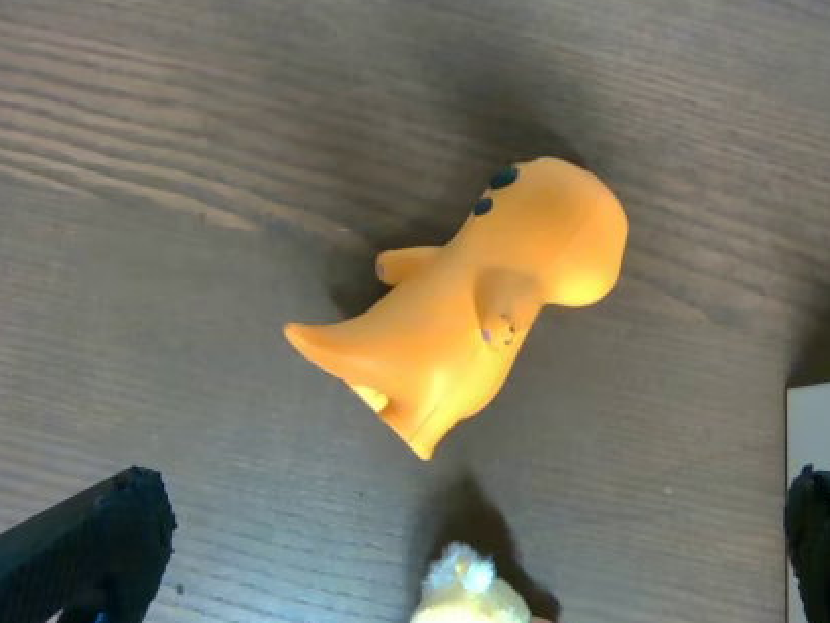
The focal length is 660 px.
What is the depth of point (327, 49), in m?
0.34
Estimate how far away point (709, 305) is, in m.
0.33
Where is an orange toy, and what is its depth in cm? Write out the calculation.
Location: (419, 354)
Opposite edges: (358, 391), (593, 175)
Span in pixels = √((593 - 358)² + (391 - 175)²) = 319 px
Physical span ≈ 12.8 cm
Distance from the camera = focal length × physical span / span in pixels = 660 × 12.8 / 319 = 26.5 cm
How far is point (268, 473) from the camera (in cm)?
28.3
